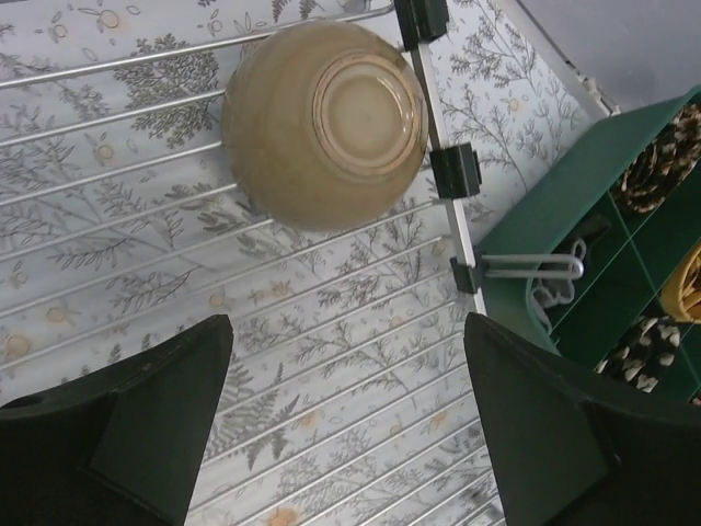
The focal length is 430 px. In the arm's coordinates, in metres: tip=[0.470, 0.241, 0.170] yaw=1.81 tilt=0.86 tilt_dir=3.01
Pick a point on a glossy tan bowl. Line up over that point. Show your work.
Glossy tan bowl: at (324, 126)
Going straight down, the gripper lands at: (262, 278)
Offset right in the picture ≈ 0.005 m
Offset up in the picture ≈ 0.076 m
Picture right, in the arm's axes = (cos(yaw), sin(yaw)) = (cos(1.81), sin(1.81)) = (-0.237, 0.972)
Picture up, in the arm's axes = (-sin(yaw), cos(yaw)) = (-0.972, -0.237)
Move = offset right × picture right + offset up × picture up = 0.005 × (-0.237, 0.972) + 0.076 × (-0.972, -0.237) = (-0.075, -0.013) m
New position = tip + move = (0.470, 0.241) + (-0.075, -0.013) = (0.395, 0.228) m
Length of the move = √((-0.075)² + (-0.013)²) = 0.076 m
Already lined up (within 0.02 m)? 0.076 ≥ 0.02, so no
